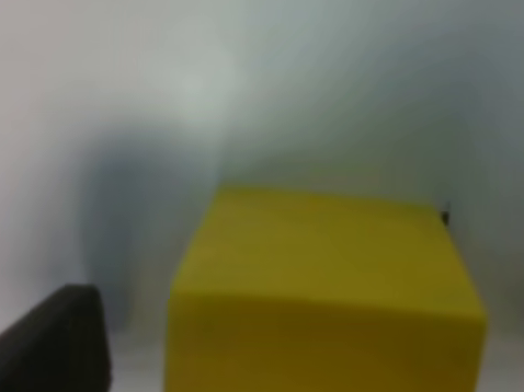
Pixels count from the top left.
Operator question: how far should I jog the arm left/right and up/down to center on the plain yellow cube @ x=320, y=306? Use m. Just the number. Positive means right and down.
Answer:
-0.003, -0.021
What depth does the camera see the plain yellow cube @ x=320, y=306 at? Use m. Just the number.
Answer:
0.088
